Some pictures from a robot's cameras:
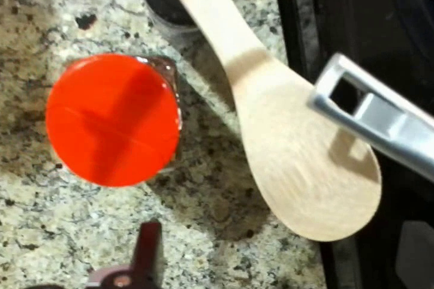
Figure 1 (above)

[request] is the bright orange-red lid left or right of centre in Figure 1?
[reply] left
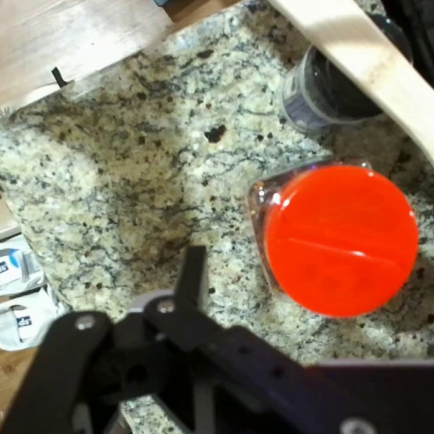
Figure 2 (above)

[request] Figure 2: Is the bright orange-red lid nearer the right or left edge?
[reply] right
